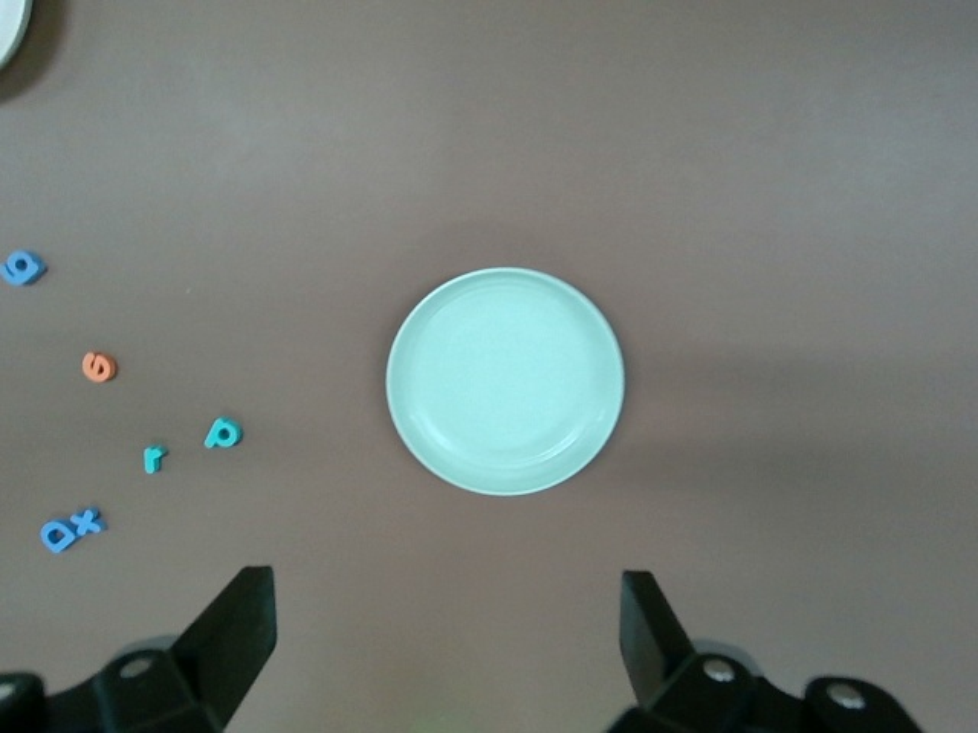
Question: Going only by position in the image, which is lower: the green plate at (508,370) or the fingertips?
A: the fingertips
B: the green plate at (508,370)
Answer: A

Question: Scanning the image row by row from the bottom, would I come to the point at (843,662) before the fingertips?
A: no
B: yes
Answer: B

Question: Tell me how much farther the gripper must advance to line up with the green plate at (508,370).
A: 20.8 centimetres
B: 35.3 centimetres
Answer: B

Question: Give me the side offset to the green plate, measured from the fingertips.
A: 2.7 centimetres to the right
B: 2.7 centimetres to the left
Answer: A

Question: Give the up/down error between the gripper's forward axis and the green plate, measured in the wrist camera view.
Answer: 1.8 centimetres up

